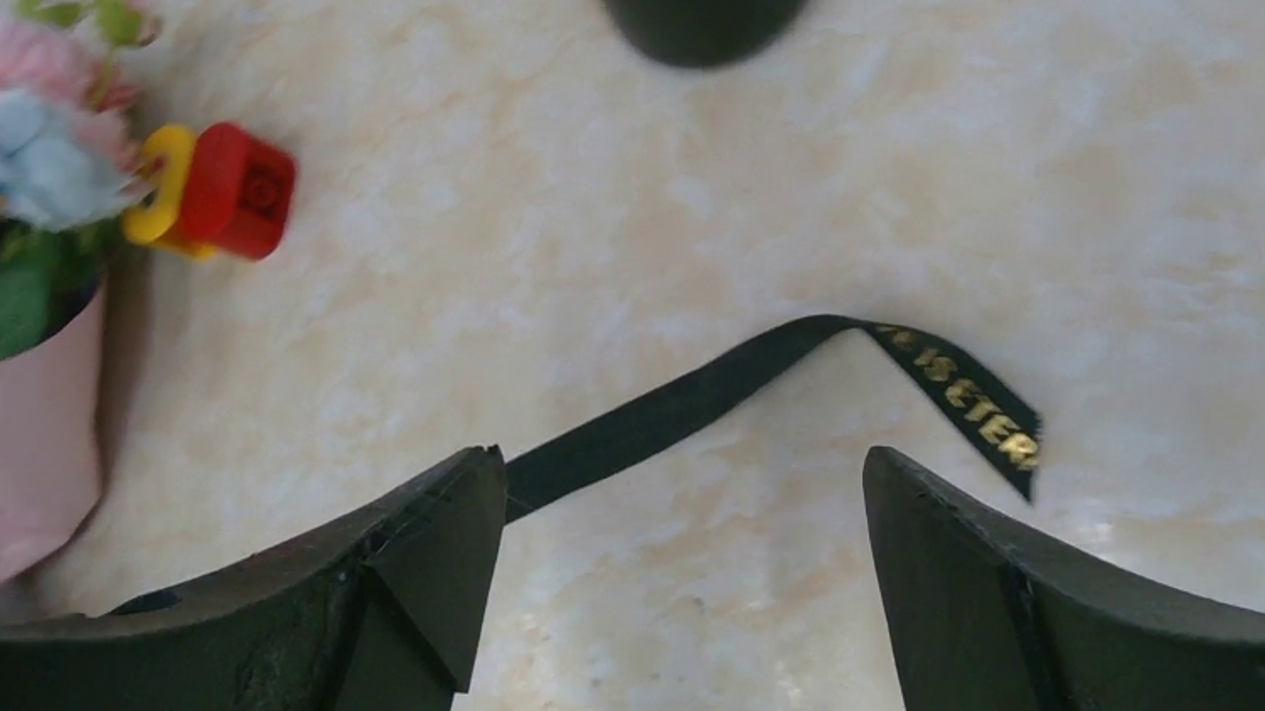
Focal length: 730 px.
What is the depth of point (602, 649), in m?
0.282
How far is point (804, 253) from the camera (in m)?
0.288
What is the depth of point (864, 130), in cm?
29.0
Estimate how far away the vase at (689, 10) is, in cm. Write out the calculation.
Physical size ≈ 7.7 cm
Edge pixels: (608, 10), (799, 10)
Size in pixels = 799 - 608 = 191 px
Distance = focal length · physical size / size in pixels = 730 · 7.7 / 191 = 29.4 cm
